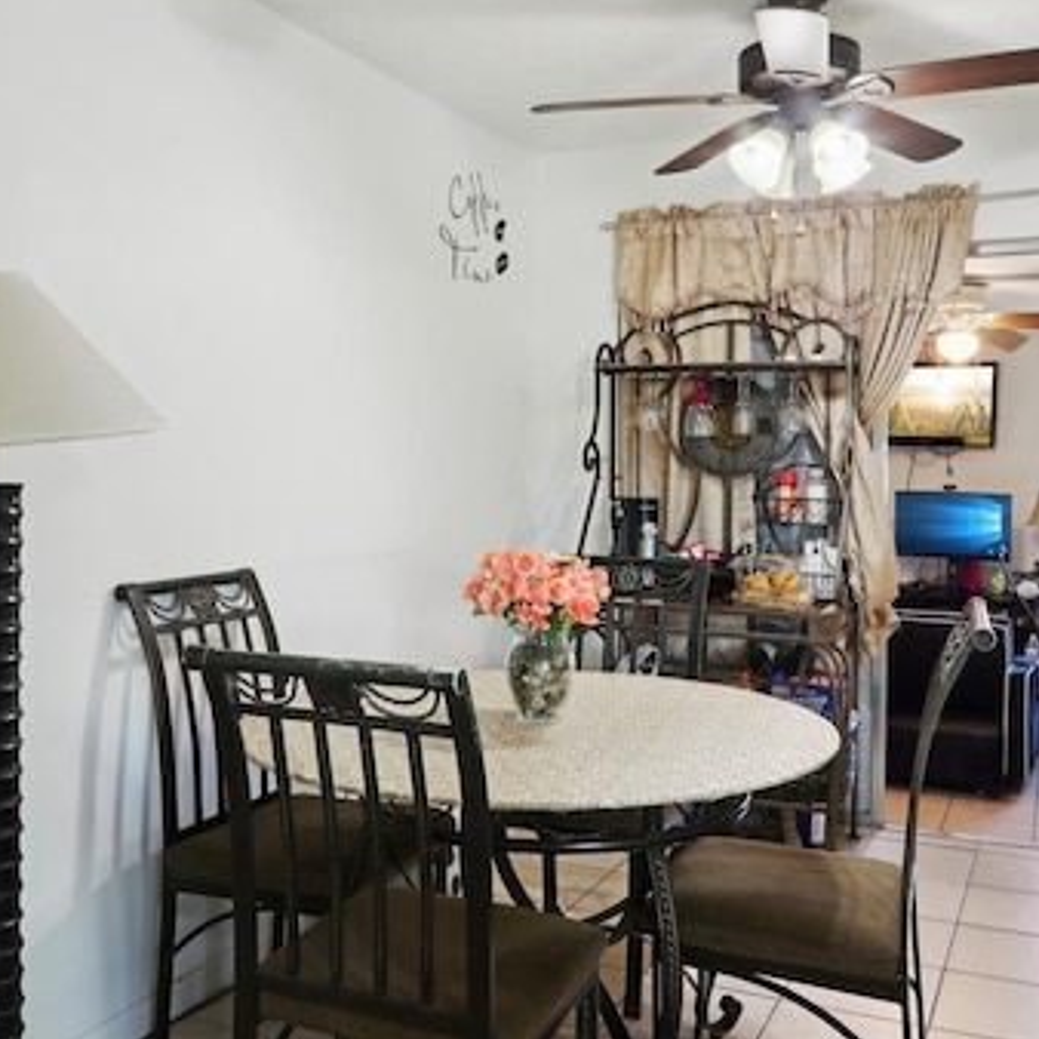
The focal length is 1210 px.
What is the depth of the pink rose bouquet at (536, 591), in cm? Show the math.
Endpoints: (463, 591), (609, 591)
Real size ≈ 27.9 cm
Size in pixels = 609 − 463 = 146 px
Distance from the camera = focal length × real size ÷ size in pixels = 1210 × 27.9 ÷ 146 = 231.2 cm
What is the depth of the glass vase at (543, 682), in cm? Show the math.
Endpoints: (540, 631), (540, 723)
Real size ≈ 18.1 cm
Size in pixels = 723 − 631 = 92 px
Distance from the camera = focal length × real size ÷ size in pixels = 1210 × 18.1 ÷ 92 = 238.1 cm
